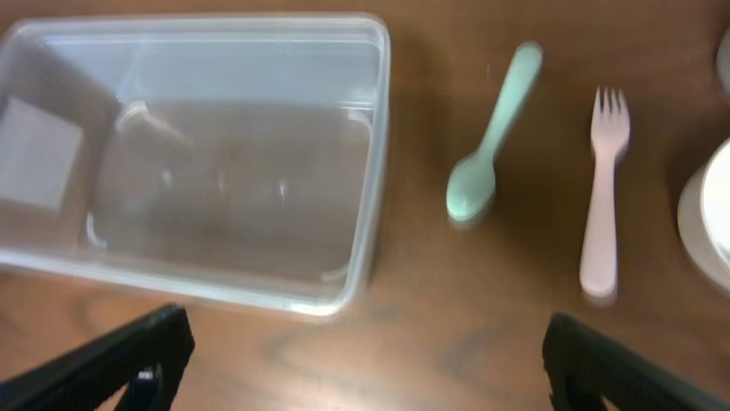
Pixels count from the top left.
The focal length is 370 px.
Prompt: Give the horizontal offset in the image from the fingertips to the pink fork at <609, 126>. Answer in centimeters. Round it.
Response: right 19 cm

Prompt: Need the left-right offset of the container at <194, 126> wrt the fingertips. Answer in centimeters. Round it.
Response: left 16 cm

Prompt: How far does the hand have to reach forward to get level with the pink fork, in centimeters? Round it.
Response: approx. 21 cm

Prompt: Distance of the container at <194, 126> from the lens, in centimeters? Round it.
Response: approx. 36 cm

